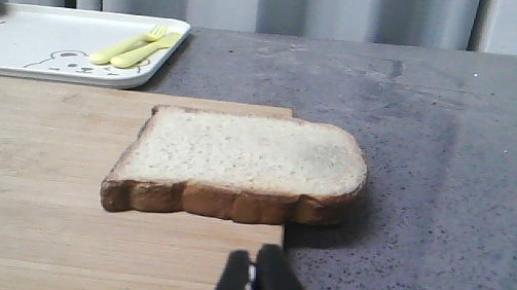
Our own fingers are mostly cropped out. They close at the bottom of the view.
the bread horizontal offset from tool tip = Left by 8 millimeters
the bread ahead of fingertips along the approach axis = 156 millimeters
